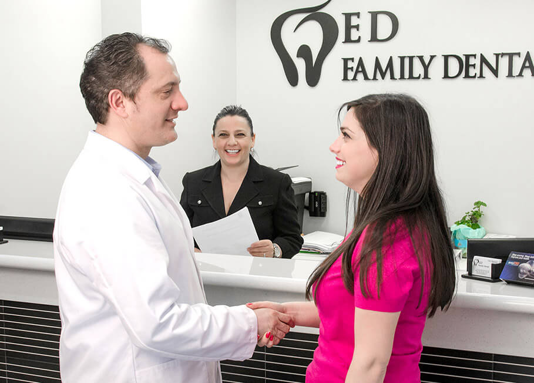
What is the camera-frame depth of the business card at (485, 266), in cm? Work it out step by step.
Edges: (471, 268), (501, 268)
True size across the view ≈ 9.9 cm
Size in pixels = 501 - 471 = 30 px
Focal length ≈ 540 px
Depth = focal length * true size / size in pixels = 540 * 9.9 / 30 = 178.2 cm
